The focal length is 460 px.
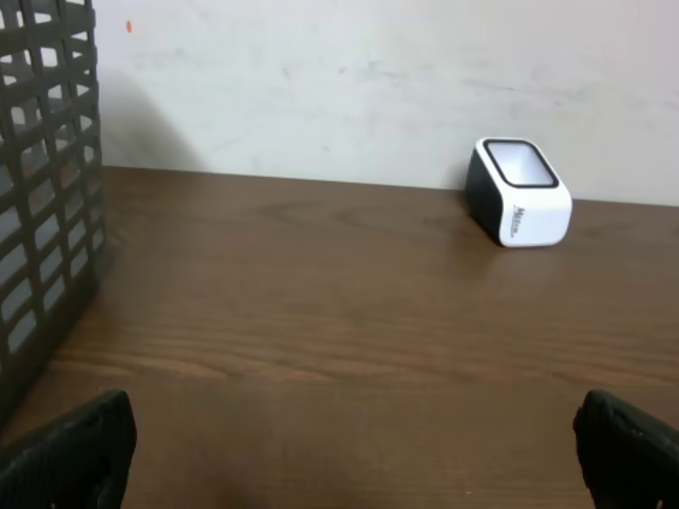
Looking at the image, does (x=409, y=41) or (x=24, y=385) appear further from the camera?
(x=409, y=41)

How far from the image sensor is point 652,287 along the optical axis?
46.2cm

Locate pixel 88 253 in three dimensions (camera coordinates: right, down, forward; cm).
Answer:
(-19.1, -0.1, 35.3)

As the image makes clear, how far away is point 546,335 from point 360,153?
0.33m

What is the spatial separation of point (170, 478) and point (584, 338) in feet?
1.09

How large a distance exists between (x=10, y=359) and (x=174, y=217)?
0.856 feet

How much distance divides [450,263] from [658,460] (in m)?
0.41

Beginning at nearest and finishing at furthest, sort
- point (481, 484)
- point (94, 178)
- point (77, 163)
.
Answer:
point (481, 484), point (77, 163), point (94, 178)

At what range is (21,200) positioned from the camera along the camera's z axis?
0.821 feet

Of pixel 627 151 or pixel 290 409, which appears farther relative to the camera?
pixel 627 151

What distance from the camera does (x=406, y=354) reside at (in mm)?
351

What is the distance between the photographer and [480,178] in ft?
1.71

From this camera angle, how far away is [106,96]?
0.55 meters

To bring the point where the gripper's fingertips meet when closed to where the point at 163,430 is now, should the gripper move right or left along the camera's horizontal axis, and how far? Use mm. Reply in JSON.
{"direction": "left", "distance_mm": 107}

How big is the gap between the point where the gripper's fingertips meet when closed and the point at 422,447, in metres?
0.21

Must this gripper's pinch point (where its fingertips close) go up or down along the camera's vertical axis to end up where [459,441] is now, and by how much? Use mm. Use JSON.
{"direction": "down", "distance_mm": 85}

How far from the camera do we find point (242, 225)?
0.50 meters

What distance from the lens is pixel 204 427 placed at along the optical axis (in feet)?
0.93

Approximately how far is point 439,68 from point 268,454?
0.46 m

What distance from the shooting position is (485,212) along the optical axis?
20.51 inches

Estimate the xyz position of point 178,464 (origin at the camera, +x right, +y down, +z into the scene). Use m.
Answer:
(-0.090, 0.119, 0.260)

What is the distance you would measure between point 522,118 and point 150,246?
46.4cm

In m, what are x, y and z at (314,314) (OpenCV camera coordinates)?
(-0.020, 0.050, 0.381)

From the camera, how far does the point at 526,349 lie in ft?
1.20

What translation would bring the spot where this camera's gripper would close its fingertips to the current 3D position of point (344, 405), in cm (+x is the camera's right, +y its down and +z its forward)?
(0.2, 6.6, 21.0)

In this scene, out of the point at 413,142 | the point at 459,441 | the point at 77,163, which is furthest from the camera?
the point at 413,142

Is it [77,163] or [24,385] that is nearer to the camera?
[24,385]
